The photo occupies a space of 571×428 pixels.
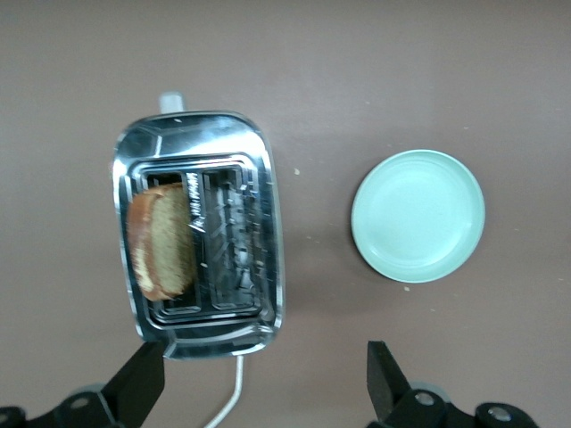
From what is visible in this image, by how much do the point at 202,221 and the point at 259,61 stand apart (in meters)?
0.275

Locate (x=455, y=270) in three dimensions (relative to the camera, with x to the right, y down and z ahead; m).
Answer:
(0.266, 0.084, 0.548)

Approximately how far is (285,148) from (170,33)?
0.225 m

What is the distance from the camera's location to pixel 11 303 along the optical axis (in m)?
0.515

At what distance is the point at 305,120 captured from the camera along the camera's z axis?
50.4 centimetres

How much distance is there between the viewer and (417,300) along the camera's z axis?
551 millimetres

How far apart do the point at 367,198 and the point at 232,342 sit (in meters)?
0.281

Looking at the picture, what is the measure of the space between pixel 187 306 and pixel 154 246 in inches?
3.19

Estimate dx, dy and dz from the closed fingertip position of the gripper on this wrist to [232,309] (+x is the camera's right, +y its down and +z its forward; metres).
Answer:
(-0.046, 0.031, 0.185)

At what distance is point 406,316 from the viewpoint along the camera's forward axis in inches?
21.78

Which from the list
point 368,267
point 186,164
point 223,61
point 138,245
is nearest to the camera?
point 138,245

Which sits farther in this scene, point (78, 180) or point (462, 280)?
point (462, 280)

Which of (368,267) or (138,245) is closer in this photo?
(138,245)

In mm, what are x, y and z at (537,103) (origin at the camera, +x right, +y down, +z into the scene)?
(379, -174, 521)

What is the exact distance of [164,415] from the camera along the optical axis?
0.551 m

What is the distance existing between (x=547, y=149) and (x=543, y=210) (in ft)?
0.316

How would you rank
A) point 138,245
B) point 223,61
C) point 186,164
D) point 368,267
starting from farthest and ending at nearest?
point 368,267, point 223,61, point 186,164, point 138,245

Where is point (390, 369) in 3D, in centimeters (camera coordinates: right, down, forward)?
(3.6, 5.4, 12.3)

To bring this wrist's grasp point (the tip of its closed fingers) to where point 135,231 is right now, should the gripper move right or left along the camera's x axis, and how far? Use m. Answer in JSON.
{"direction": "left", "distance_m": 0.117}

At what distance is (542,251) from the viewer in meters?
0.553

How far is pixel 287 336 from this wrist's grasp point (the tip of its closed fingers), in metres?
0.402

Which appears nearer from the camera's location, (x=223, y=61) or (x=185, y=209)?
(x=185, y=209)

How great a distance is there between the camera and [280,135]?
0.505m

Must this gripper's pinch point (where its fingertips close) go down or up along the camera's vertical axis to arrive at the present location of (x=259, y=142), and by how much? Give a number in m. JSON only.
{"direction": "up", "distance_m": 0.134}

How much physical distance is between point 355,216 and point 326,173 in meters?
0.076

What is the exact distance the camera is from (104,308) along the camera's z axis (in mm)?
523

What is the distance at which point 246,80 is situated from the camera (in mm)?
492
